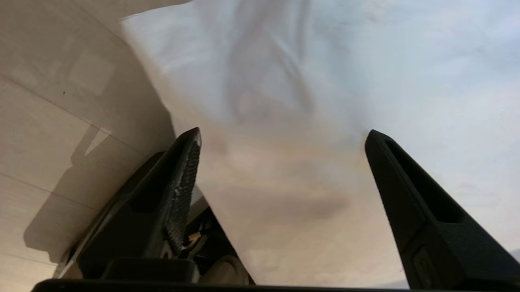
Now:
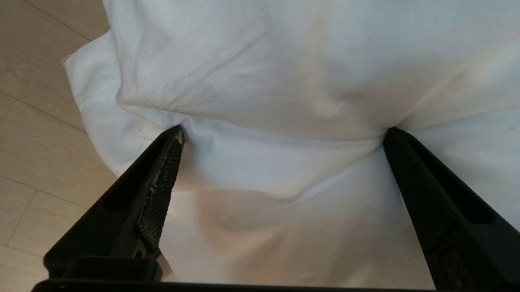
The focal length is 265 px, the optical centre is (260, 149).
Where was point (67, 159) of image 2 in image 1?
[1, 121]
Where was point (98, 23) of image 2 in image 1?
out of view
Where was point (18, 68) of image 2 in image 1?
out of view
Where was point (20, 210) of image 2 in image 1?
out of view
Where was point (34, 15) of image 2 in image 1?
out of view
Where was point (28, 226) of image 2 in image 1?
out of view
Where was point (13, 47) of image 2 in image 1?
out of view
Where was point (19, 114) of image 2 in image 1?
out of view
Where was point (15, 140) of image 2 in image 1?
out of view
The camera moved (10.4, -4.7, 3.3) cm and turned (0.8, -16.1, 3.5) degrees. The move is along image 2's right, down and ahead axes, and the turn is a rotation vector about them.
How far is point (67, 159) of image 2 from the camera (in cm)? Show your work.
Same point in image 1: (1, 121)
Lens distortion: small
With the camera's turn undone = (1, 121) rotated by (-0.8, 16.1, -3.5) degrees = (117, 141)
Shift in x = 117 - 67 = 50 px
Pixels from centre = 117 - 260 = -143 px
Depth = (focal length × move right - pixels from centre × move ahead) / shift = (265 × 10.4 - (-143) × 3.3) / 50 = (2756 - (-471.9)) / 50 = 3227.9 / 50 = 64.6 cm
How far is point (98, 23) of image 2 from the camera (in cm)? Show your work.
Same point in image 1: out of view, so can't triangulate
Depth ≈ 52.5 cm
